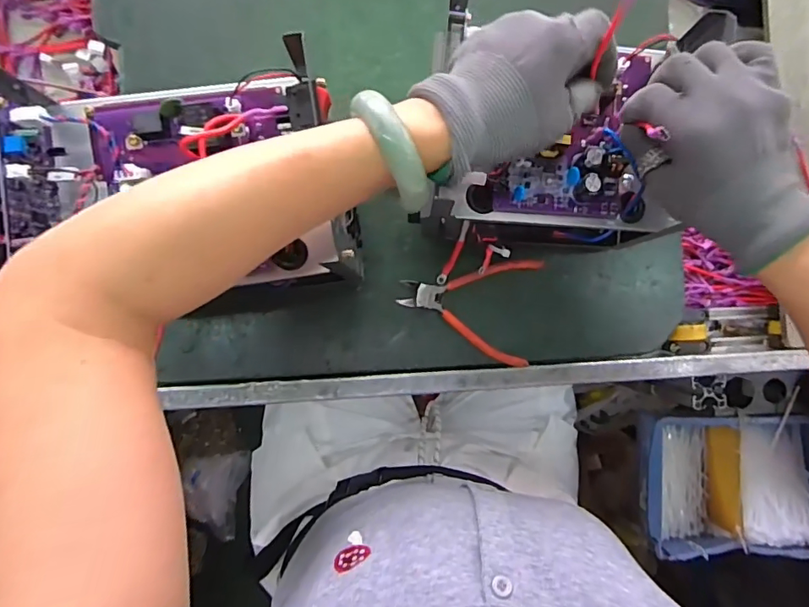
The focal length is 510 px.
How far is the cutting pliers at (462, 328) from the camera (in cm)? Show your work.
Opposite edges: (397, 302), (542, 262)
Actual size across the view ≈ 15.7 cm
Size in pixels = √((542 - 397)² + (302 - 262)²) = 150 px
Depth = focal length × actual size / size in pixels = 510 × 15.7 / 150 = 53.4 cm
